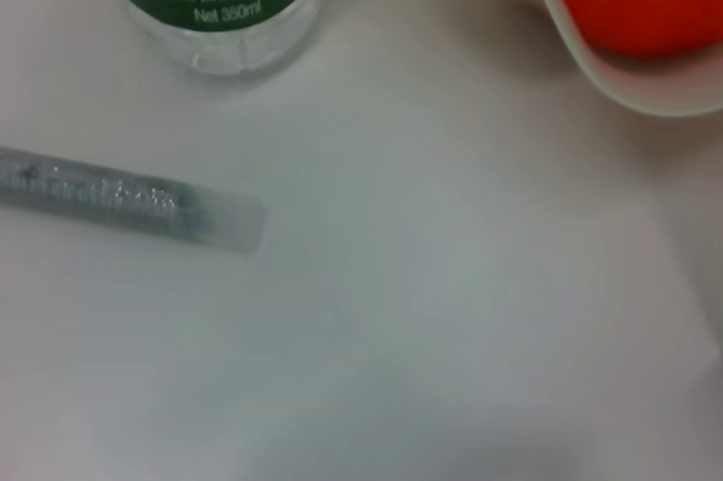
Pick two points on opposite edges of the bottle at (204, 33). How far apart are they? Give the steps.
Real size ≈ 4.4 cm
Endpoints: (149, 33), (307, 33)
Size in the image = 307 - 149 = 158 px
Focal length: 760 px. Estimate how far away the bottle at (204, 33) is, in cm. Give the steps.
Depth = focal length · real size / size in the image = 760 · 4.4 / 158 = 21.2 cm
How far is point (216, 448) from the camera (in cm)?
20.2
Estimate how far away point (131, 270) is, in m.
0.213
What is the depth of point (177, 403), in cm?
20.4
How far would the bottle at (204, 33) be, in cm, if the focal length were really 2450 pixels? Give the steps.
Depth = focal length · real size / size in the image = 2450 · 4.4 / 158 = 68.2 cm
